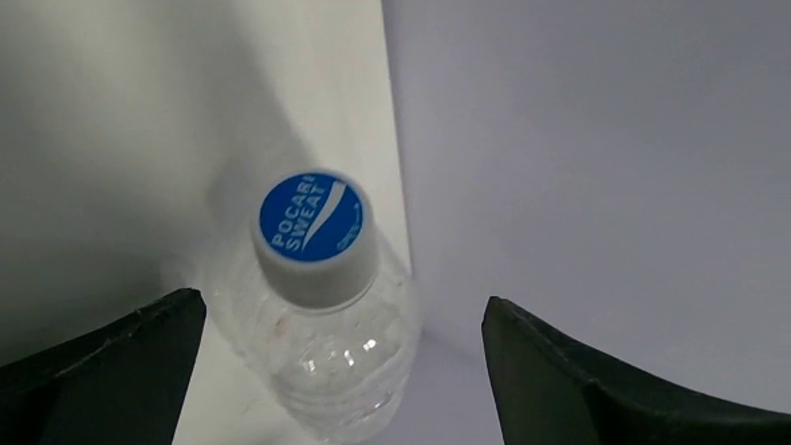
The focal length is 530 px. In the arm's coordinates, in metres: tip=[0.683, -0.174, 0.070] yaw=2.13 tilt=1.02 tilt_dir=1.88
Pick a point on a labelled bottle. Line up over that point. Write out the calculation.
Labelled bottle: at (310, 296)
Spot straight below the gripper: (242, 241)
Offset right in the image ≈ -0.009 m (as if seen from straight overhead; perspective puts the point's pixel right of the landing spot)
Offset up in the image ≈ 0.021 m (as if seen from straight overhead; perspective puts the point's pixel below the landing spot)
Image right, in the arm's axes = (cos(yaw), sin(yaw)) = (cos(2.13), sin(2.13)) = (-0.531, 0.848)
Image up, in the arm's axes = (-sin(yaw), cos(yaw)) = (-0.848, -0.531)
Move = offset right · image right + offset up · image up = -0.009 · (-0.531, 0.848) + 0.021 · (-0.848, -0.531) = (-0.013, -0.019) m
New position = tip + move = (0.683, -0.174) + (-0.013, -0.019) = (0.670, -0.193) m
Length of the move = √((-0.013)² + (-0.019)²) = 0.023 m
Lined up already (within 0.02 m)? 0.023 ≥ 0.02, so no
